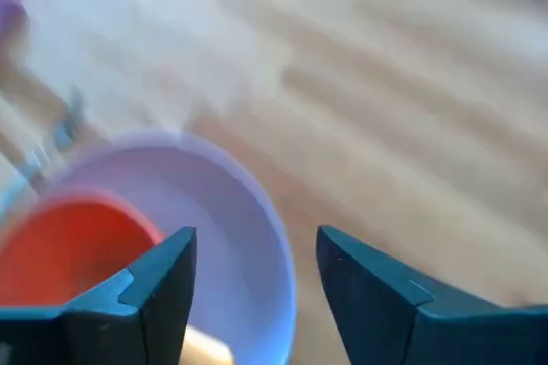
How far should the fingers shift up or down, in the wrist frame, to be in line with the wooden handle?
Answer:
15.2 cm down
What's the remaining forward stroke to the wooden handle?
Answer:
roughly 9.4 cm
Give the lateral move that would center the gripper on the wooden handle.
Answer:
2.7 cm left
